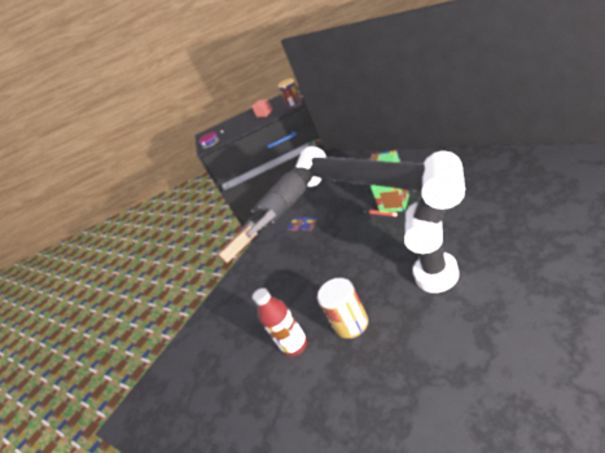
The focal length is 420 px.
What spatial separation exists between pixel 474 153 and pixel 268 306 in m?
0.756

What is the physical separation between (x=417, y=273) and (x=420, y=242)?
0.112 meters

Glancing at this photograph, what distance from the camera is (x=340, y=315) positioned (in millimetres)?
816

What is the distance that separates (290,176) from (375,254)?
0.278 meters

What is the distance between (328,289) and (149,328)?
6.376 ft

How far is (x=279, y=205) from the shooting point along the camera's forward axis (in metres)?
0.979

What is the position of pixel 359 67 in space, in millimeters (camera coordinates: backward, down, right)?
(-1246, -465, 169)

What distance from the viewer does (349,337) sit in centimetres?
85.9

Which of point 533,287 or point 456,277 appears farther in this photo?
point 456,277

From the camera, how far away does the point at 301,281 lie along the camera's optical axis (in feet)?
3.464

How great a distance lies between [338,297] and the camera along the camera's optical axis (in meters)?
0.812

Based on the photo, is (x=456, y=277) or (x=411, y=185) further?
(x=456, y=277)

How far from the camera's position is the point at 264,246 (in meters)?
1.230

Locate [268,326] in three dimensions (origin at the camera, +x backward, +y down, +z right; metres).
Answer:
(-0.832, 0.197, -0.065)

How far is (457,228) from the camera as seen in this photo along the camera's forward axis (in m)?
0.981

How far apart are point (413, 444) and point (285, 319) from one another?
32.3 centimetres

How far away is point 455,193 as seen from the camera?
2.306ft

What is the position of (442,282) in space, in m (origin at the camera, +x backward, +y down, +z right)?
(-0.843, 0.115, 0.286)

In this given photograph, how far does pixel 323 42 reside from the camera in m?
1.252

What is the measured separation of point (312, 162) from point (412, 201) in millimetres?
296
